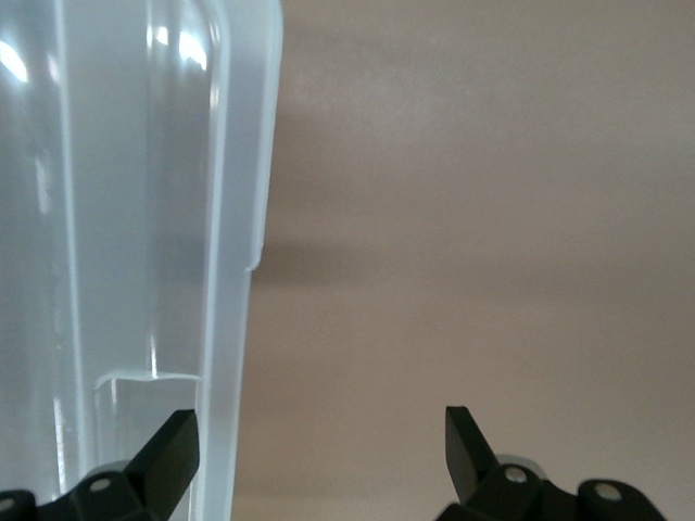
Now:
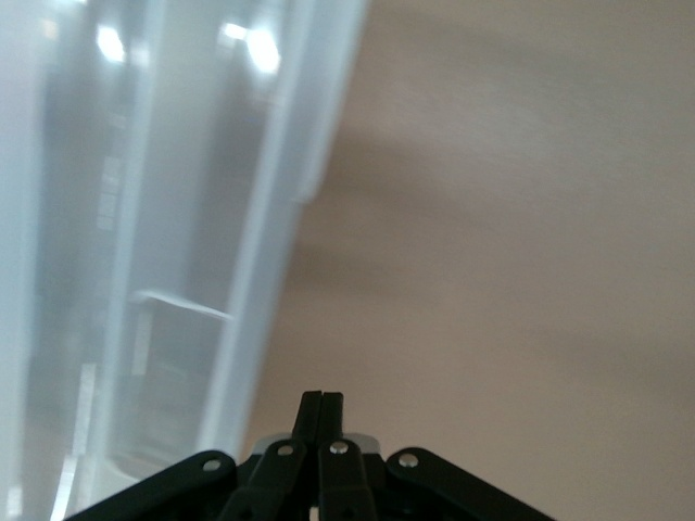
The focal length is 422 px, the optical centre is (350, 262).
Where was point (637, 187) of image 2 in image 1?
[524, 160]
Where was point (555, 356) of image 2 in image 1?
[481, 317]
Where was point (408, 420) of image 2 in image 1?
[366, 401]
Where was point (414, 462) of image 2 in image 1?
on the gripper
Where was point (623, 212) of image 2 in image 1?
[516, 183]
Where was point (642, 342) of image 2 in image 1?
[547, 289]
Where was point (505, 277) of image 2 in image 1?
[428, 258]
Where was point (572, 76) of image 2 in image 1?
[455, 70]
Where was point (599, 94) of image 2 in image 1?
[481, 84]
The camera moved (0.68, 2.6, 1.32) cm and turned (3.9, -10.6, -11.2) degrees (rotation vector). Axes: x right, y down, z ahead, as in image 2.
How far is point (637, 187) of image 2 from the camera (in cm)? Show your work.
In image 1: (524, 160)
Lens distortion: small
With the camera's turn undone = (524, 160) rotated by (-3.9, 10.6, 11.2) degrees = (637, 228)
Shift in y = 228 − 187 = 41 px
Pixels from centre = 228 − 262 = -34 px
Depth = (focal length × move down − pixels from centre × move ahead) ÷ shift = (422 × 2.6 − (-34) × 1.32) ÷ 41 = (1097.2 − (-44.88)) ÷ 41 = 1142.08 ÷ 41 = 27.9 cm
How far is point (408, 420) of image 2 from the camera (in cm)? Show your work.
In image 1: (366, 401)
Lens distortion: small
With the camera's turn undone = (366, 401) rotated by (-3.9, 10.6, 11.2) degrees = (415, 445)
Shift in y = 445 − 420 = 25 px
Pixels from centre = 445 − 262 = 183 px
Depth = (focal length × move down − pixels from centre × move ahead) ÷ shift = (422 × 2.6 − 183 × 1.32) ÷ 25 = (1097.2 − 241.56) ÷ 25 = 855.64 ÷ 25 = 34.2 cm
